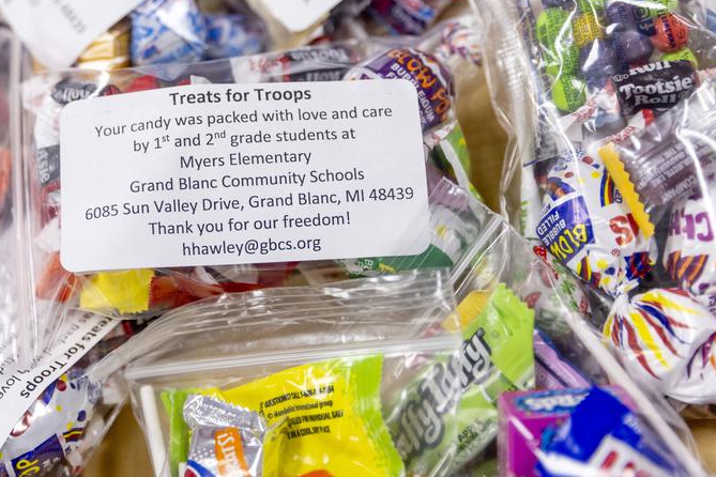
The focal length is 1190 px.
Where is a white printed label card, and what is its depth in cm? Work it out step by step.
Pixel: (243, 173)
Edges: (63, 186), (423, 164)
Size in the image = sqrt((423 - 63)^2 + (186 - 164)^2) = 361 px
Real size: about 9.8 cm
Distance = focal length * real size / size in the image = 1190 * 9.8 / 361 = 32.3 cm
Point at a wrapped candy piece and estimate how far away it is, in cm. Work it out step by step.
Pixel: (592, 226)
Edges: (555, 160), (629, 289)
Size in the image = sqrt((629 - 555)^2 + (289 - 160)^2) = 149 px
Real size: about 4.0 cm
Distance = focal length * real size / size in the image = 1190 * 4.0 / 149 = 31.9 cm
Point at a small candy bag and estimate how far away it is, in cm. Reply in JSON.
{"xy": [33, 179], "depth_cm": 34.8}
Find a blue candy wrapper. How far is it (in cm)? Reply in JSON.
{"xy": [167, 29], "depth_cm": 37.8}
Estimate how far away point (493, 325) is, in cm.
31.6
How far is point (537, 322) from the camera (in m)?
0.322
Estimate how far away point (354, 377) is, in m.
0.318
